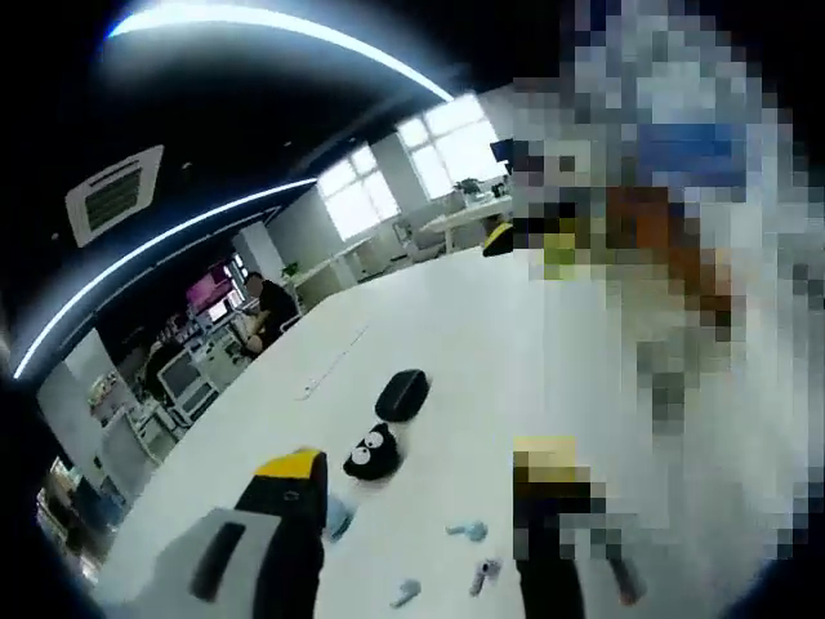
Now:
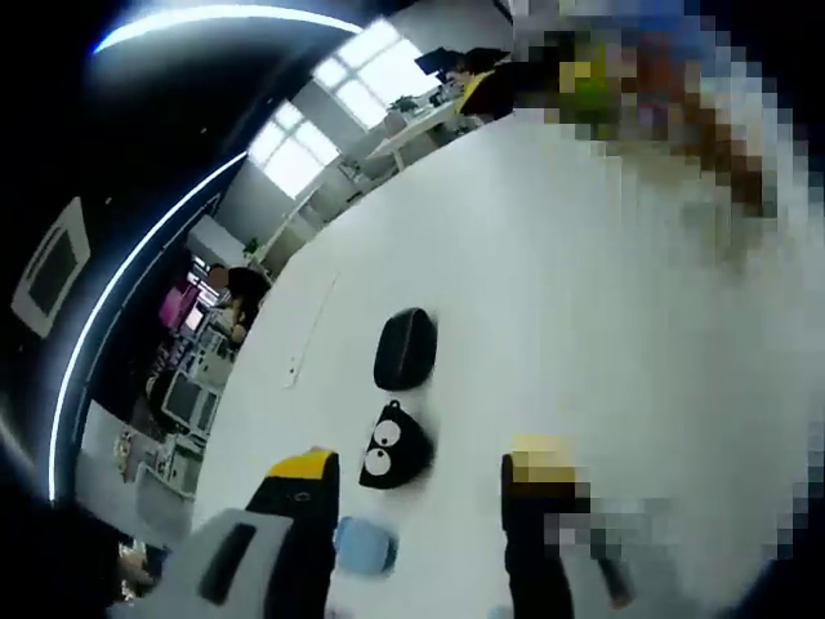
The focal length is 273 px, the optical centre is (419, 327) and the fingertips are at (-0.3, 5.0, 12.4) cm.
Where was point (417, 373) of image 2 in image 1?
[405, 413]
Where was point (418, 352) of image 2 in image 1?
[410, 400]
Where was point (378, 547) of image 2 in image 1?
[338, 518]
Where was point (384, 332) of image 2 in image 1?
[391, 380]
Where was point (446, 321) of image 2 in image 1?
[438, 385]
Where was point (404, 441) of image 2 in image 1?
[383, 448]
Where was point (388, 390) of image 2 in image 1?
[382, 418]
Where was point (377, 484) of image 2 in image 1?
[355, 473]
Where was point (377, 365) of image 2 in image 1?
[379, 400]
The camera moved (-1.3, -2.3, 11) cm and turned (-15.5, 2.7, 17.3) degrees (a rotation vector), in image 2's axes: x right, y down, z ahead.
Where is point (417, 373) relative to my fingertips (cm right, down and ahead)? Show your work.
Match in image 1: (405, 413)
Lens distortion: too large to triangulate
Depth ≈ 25.1 cm
Right of the camera = (x - centre x) * depth / focal length = (417 - 419) * 25.1 / 273 = -0.2 cm
Down from the camera = (y - centre y) * depth / focal length = (373 - 327) * 25.1 / 273 = 4.2 cm
From the fingertips = (right, down, depth) - fingertips = (-0.2, 4.2, 25.1) - (-0.3, 5.0, 12.4) = (0.1, -0.8, 12.7) cm
Between the fingers? no
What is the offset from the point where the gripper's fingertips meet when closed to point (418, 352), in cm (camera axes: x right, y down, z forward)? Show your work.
Match in image 1: (410, 400)
Lens distortion: too large to triangulate
Depth ≈ 25.8 cm
Right of the camera = (x - centre x) * depth / focal length = (418 - 419) * 25.8 / 273 = -0.1 cm
Down from the camera = (y - centre y) * depth / focal length = (352 - 327) * 25.8 / 273 = 2.4 cm
From the fingertips = (right, down, depth) - fingertips = (-0.1, 2.4, 25.8) - (-0.3, 5.0, 12.4) = (0.2, -2.6, 13.4) cm
Between the fingers? no
